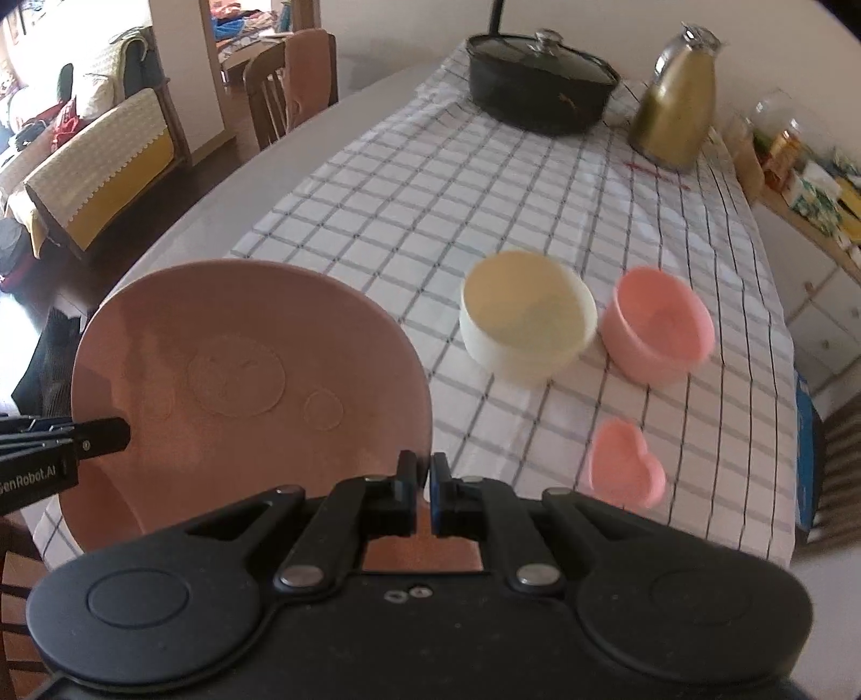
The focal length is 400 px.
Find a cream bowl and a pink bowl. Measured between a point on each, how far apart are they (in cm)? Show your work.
Cream bowl: pixel (527, 317), depth ≈ 35.4 cm
Pink bowl: pixel (656, 329), depth ≈ 35.7 cm
Offset in the image plane ≈ 14.4 cm
Depth offset = 35.7 - 35.4 = 0.3 cm
Straight-line distance = √(offset in the image plane² + depth offset²) = √(14.4² + 0.3²) = 14.4 cm
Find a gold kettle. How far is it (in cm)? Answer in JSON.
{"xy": [677, 103], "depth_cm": 45.5}
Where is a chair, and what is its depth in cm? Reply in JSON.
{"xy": [290, 81], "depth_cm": 88.6}
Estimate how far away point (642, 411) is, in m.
0.32
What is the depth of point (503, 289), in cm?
33.8
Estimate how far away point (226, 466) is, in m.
0.17
